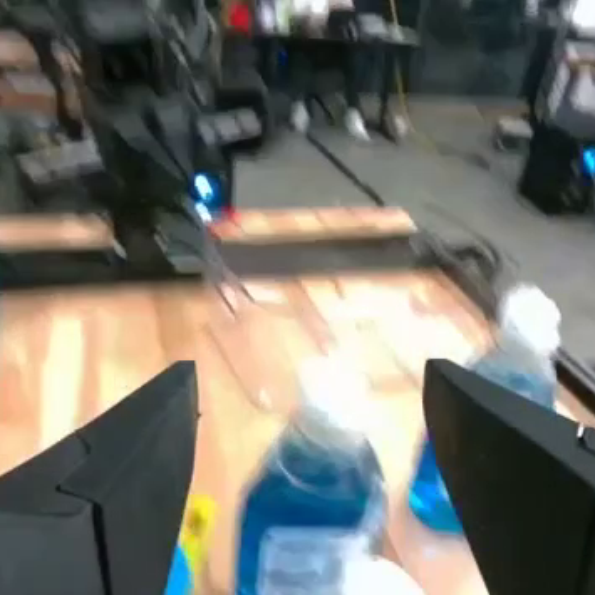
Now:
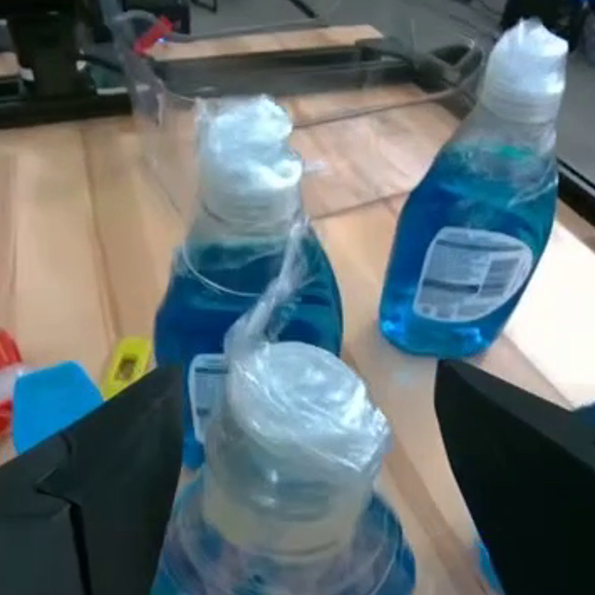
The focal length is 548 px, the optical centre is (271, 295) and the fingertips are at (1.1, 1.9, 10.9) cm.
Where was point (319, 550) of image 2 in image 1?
out of view
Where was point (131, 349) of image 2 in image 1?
[201, 508]
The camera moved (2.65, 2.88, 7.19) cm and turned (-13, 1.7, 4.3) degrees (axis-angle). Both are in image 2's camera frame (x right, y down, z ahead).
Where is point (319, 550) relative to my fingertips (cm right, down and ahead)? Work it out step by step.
In image 1: out of view, so can't triangulate
Depth by eye ≈ 9.6 cm
Right of the camera = (x − centre x) × depth / focal length = (319 − 271) × 9.6 / 548 = 0.8 cm
Down from the camera = (y − centre y) × depth / focal length = (550 − 295) × 9.6 / 548 = 4.5 cm
From the fingertips = (right, down, depth) − fingertips = (0.8, 4.5, 9.6) − (1.1, 1.9, 10.9) = (-0.3, 2.6, -1.3) cm
Between the fingers? no
